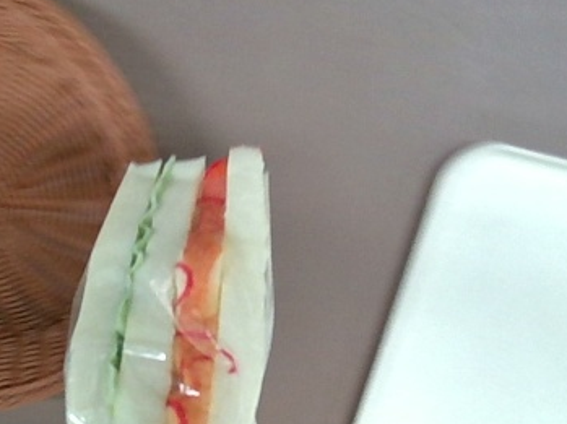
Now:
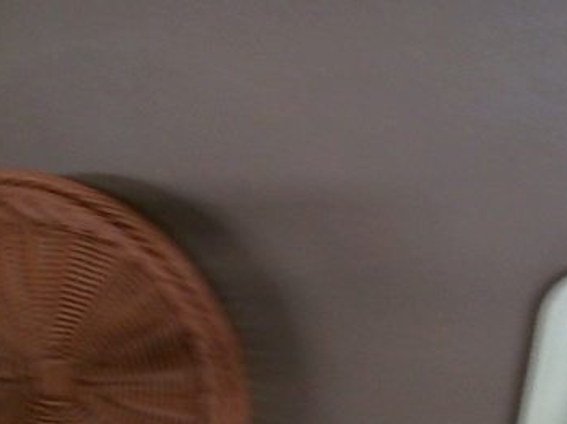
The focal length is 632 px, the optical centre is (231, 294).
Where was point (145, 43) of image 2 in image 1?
out of view
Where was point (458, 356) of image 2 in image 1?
[359, 216]
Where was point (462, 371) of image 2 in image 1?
[360, 230]
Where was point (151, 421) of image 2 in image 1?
[61, 251]
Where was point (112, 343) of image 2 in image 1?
[30, 167]
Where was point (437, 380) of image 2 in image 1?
[337, 237]
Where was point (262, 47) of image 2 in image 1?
out of view
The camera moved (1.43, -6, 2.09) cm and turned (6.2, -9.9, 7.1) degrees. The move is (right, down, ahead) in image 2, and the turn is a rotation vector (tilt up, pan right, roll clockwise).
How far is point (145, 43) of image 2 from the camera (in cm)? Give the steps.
Match in image 1: out of view, so can't triangulate
Estimated depth: about 38.4 cm
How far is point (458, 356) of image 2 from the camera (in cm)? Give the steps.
Match in image 1: (359, 216)
Lens distortion: small
With the camera's turn undone = (359, 216) rotated by (-6.2, 9.9, -7.1) degrees = (469, 260)
Shift in y = 260 - 356 = -96 px
Pixels from centre = 260 - 294 = -34 px
Depth = (focal length * move down - pixels from centre * move ahead) / shift = (632 * (-6) - (-34) * 2.09) / (-96) = (-3792 - (-71.06)) / (-96) = -3720.94 / (-96) = 38.8 cm
